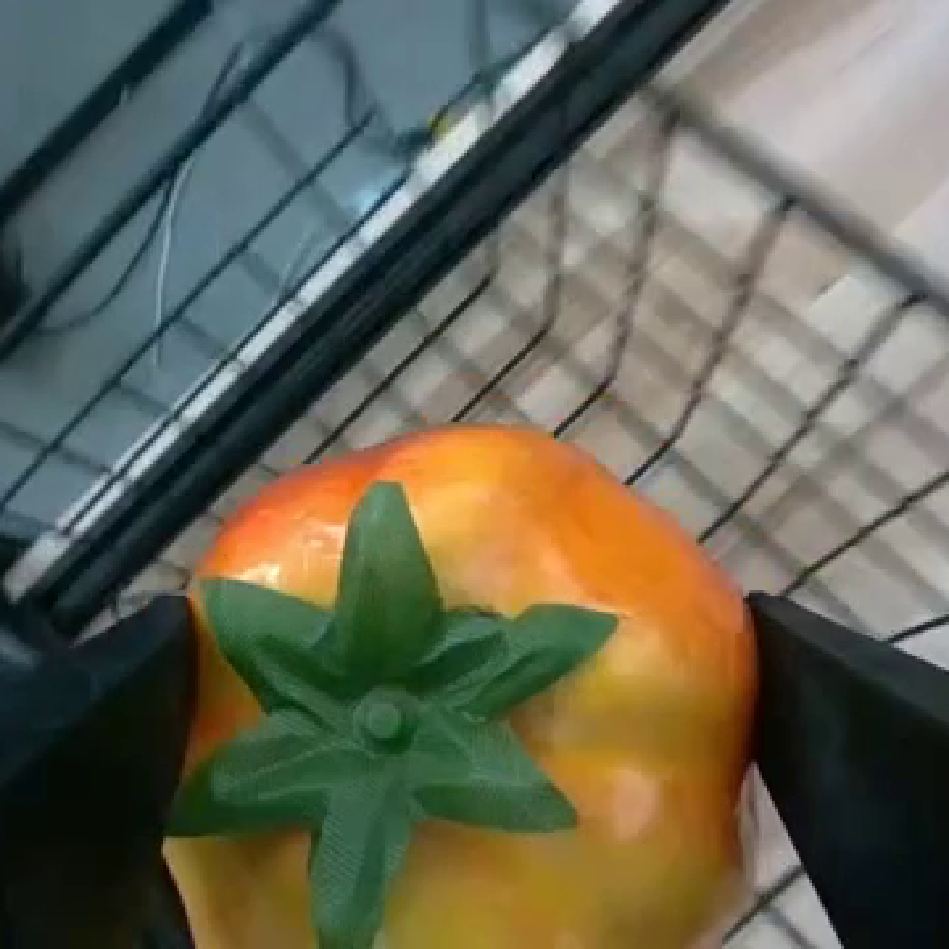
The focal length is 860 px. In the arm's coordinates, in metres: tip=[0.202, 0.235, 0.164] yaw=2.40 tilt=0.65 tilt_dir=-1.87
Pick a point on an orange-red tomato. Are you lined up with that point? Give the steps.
Orange-red tomato: pixel (449, 699)
Going straight down, the gripper lands at: (471, 631)
Offset right in the picture ≈ 0.002 m
Offset up in the picture ≈ -0.009 m
Picture right, in the arm's axes = (cos(yaw), sin(yaw)) = (cos(2.40), sin(2.40)) = (-0.737, 0.675)
Picture up, in the arm's axes = (-sin(yaw), cos(yaw)) = (-0.675, -0.737)
Move = offset right × picture right + offset up × picture up = 0.002 × (-0.737, 0.675) + (-0.009) × (-0.675, -0.737) = (0.005, 0.008) m
New position = tip + move = (0.202, 0.235) + (0.005, 0.008) = (0.207, 0.243) m
Distance to move = √(0.005² + 0.008²) = 0.009 m
Lined up (within 0.02 m)? 0.009 < 0.02, so yes
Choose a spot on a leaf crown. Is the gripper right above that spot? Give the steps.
Leaf crown: pixel (380, 691)
Going straight down, the gripper lands at: (471, 631)
Offset right in the picture ≈ -0.004 m
Offset up in the picture ≈ -0.008 m
Picture right, in the arm's axes = (cos(yaw), sin(yaw)) = (cos(2.40), sin(2.40)) = (-0.737, 0.675)
Picture up, in the arm's axes = (-sin(yaw), cos(yaw)) = (-0.675, -0.737)
Move = offset right × picture right + offset up × picture up = -0.004 × (-0.737, 0.675) + (-0.008) × (-0.675, -0.737) = (0.008, 0.003) m
New position = tip + move = (0.202, 0.235) + (0.008, 0.003) = (0.210, 0.238) m
Distance to move = √(0.008² + 0.003²) = 0.009 m
Lined up (within 0.02 m)? 0.009 < 0.02, so yes
